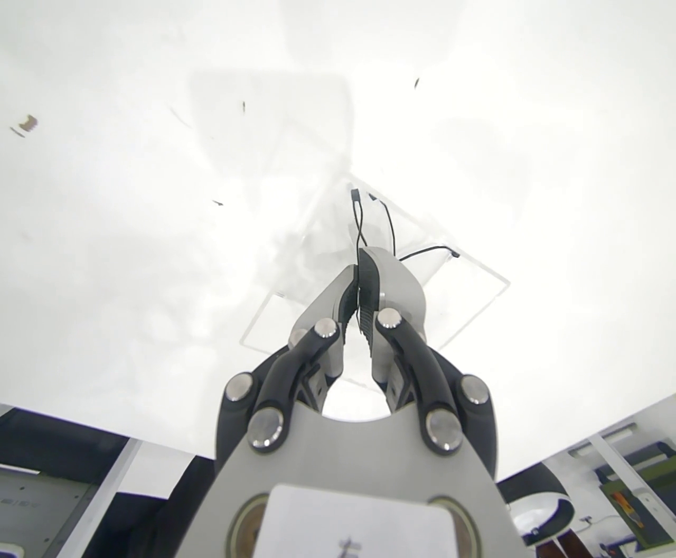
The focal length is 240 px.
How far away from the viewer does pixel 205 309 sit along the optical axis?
0.153m

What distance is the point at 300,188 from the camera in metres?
0.122

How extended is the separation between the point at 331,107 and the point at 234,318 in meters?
0.140

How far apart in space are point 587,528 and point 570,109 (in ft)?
13.558

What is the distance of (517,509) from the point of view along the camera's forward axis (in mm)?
1439

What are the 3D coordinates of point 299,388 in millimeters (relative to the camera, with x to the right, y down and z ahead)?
(-17, 37, 68)

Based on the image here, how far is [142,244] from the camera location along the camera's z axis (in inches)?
5.09

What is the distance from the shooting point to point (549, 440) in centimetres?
27.3

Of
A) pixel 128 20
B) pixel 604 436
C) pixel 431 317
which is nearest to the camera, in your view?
pixel 128 20

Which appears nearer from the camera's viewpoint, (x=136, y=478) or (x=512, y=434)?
(x=512, y=434)

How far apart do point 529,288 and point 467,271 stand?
5.2cm

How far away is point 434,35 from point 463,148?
0.047 metres

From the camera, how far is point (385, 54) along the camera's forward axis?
3.90 inches

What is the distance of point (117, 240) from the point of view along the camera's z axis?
127mm

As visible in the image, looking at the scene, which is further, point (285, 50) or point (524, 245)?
point (524, 245)

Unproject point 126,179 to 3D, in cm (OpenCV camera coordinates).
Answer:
(-11.2, -3.9, 11.4)

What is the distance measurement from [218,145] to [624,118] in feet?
0.654

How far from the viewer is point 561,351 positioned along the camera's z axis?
200 millimetres

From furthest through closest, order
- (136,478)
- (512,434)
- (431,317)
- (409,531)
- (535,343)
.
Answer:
1. (136,478)
2. (512,434)
3. (535,343)
4. (431,317)
5. (409,531)

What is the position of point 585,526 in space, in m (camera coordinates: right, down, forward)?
(2.278, 2.657, 2.318)

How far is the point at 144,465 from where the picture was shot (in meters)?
1.482

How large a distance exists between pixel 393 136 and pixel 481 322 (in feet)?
0.478
